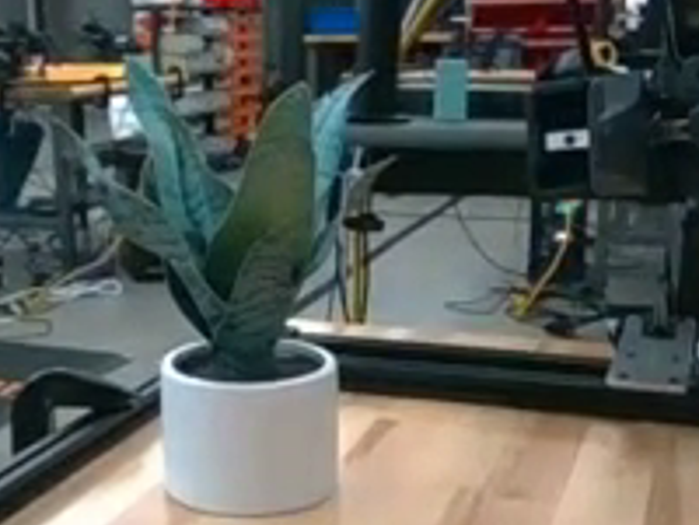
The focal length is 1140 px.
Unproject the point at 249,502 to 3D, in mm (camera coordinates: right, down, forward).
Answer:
(-44, 104, 480)

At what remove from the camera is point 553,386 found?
1.910 feet

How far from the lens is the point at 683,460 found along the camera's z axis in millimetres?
506

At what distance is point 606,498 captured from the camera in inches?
18.76

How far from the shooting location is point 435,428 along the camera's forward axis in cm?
54.9

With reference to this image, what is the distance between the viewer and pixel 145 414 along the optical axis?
1.941 ft

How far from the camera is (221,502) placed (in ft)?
1.581

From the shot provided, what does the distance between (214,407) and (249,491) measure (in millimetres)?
40

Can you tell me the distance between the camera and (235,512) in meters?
0.480

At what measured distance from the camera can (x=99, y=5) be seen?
4.565m

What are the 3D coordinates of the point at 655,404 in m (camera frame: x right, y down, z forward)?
(0.150, 0.071, 0.570)

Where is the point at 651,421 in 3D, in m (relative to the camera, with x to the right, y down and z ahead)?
(0.146, 0.079, 0.559)

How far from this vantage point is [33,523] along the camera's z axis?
0.474 m
